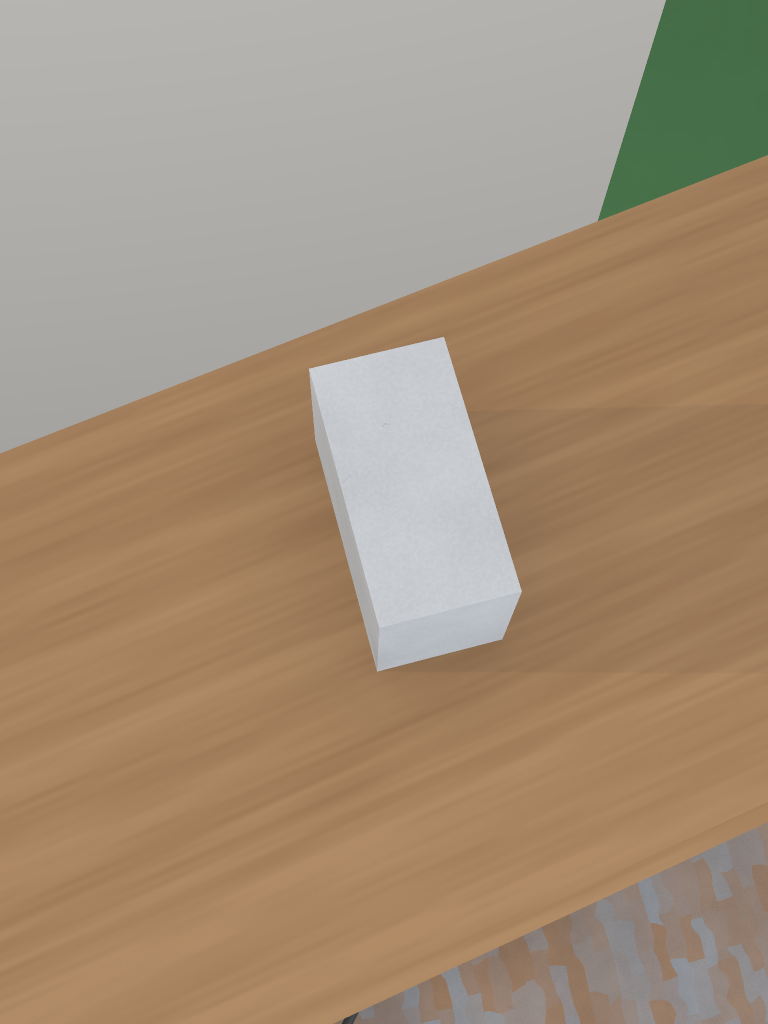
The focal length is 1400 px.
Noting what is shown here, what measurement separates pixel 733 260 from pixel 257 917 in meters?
0.203

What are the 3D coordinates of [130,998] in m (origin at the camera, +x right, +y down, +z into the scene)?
(-0.055, 0.106, 0.306)

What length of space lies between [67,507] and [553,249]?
0.141 m

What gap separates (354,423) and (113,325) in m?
1.120

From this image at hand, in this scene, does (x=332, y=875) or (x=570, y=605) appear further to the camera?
(x=570, y=605)

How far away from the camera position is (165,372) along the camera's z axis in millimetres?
1505

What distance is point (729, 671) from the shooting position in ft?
1.085

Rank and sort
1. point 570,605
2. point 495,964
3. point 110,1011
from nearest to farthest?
point 110,1011 < point 570,605 < point 495,964

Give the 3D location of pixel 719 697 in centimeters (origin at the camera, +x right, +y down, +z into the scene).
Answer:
(7.9, 4.3, 32.9)

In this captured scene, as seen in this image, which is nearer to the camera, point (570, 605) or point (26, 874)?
point (26, 874)

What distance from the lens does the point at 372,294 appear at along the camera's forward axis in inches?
56.81

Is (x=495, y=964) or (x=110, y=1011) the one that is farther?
(x=495, y=964)

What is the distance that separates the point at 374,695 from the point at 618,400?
9.7 centimetres

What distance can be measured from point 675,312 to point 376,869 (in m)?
0.159

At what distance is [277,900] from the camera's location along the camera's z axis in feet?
1.027

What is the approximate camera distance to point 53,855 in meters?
0.315

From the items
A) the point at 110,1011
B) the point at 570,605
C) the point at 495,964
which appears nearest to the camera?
the point at 110,1011

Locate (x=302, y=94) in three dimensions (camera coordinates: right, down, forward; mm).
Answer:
(-64, -326, 1095)

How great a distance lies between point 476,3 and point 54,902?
873mm

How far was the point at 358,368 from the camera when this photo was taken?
12.09 inches

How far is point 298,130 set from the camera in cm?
113.9

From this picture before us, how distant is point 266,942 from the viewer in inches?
12.21

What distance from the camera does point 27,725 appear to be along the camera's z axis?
324 millimetres
